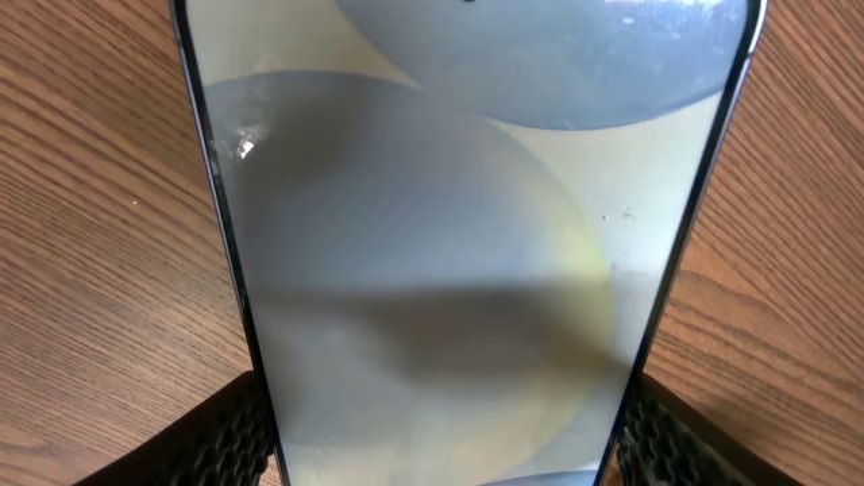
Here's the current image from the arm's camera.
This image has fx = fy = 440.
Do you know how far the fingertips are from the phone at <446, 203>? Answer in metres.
0.049 metres

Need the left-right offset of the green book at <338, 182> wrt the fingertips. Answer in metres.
no green book in view

